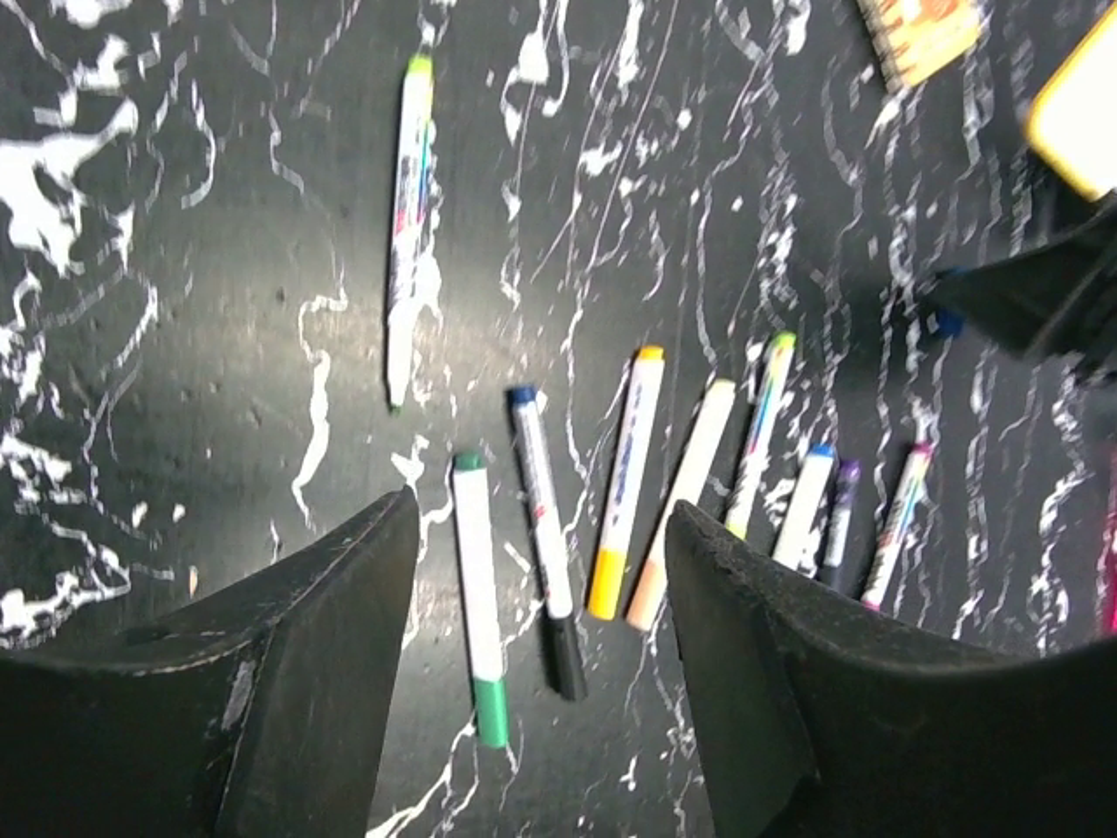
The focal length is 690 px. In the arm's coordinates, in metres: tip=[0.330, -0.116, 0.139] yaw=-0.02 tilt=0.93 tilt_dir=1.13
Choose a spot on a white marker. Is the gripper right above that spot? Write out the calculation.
White marker: at (711, 419)
Where the gripper would land: (381, 457)
Offset right in the image ≈ 0.156 m
Offset up in the image ≈ 0.011 m
Image right, in the arm's axes = (cos(yaw), sin(yaw)) = (cos(-0.02), sin(-0.02)) = (1.000, -0.020)
Image up, in the arm's axes = (-sin(yaw), cos(yaw)) = (0.020, 1.000)
Move = offset right × image right + offset up × image up = 0.156 × (1.000, -0.020) + 0.011 × (0.020, 1.000) = (0.156, 0.008) m
Goal = tip + move = (0.330, -0.116) + (0.156, 0.008) = (0.486, -0.108) m
Length of the move = √(0.156² + 0.008²) = 0.156 m
Lined up (within 0.02 m)? 0.156 ≥ 0.02, so no
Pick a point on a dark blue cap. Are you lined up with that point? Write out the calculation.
Dark blue cap: at (520, 393)
Where the gripper would land: (381, 457)
Offset right in the image ≈ 0.056 m
Offset up in the image ≈ 0.024 m
Image right, in the arm's axes = (cos(yaw), sin(yaw)) = (cos(-0.02), sin(-0.02)) = (1.000, -0.020)
Image up, in the arm's axes = (-sin(yaw), cos(yaw)) = (0.020, 1.000)
Move = offset right × image right + offset up × image up = 0.056 × (1.000, -0.020) + 0.024 × (0.020, 1.000) = (0.056, 0.023) m
Goal = tip + move = (0.330, -0.116) + (0.056, 0.023) = (0.386, -0.093) m
Length of the move = √(0.056² + 0.023²) = 0.061 m
Lined up (within 0.02 m)? 0.061 ≥ 0.02, so no
